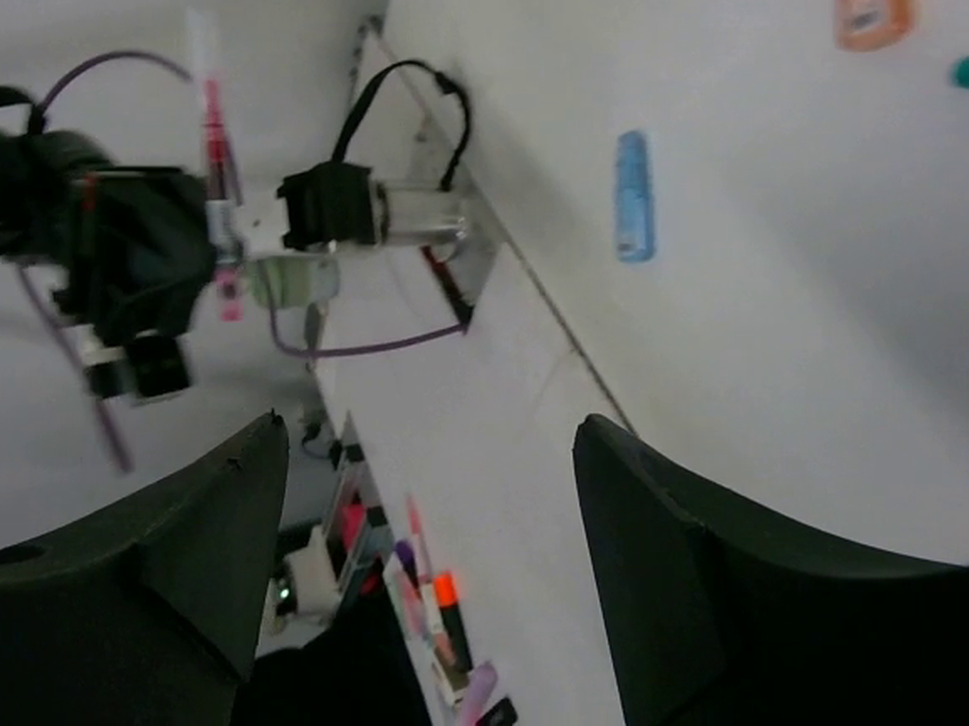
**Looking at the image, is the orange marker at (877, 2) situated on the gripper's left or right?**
Right

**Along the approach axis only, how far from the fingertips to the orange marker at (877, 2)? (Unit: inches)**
8.2 in

